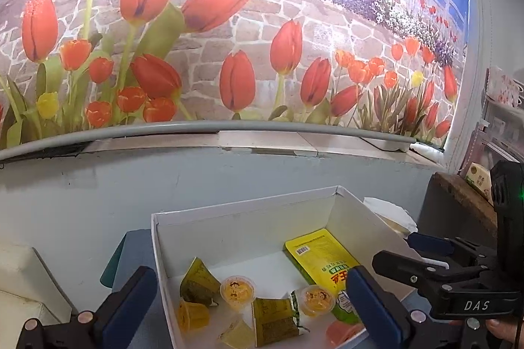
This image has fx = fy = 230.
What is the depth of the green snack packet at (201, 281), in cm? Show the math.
True size ≈ 4.8 cm
Endpoints: (183, 277), (220, 285)
Apparent size = √((220 − 183)² + (285 − 277)²) = 38 px
Distance from the camera = focal length × true size / apparent size = 230 × 4.8 / 38 = 29.1 cm
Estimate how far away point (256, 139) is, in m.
0.463
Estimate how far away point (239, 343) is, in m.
0.233
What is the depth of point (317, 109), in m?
0.401
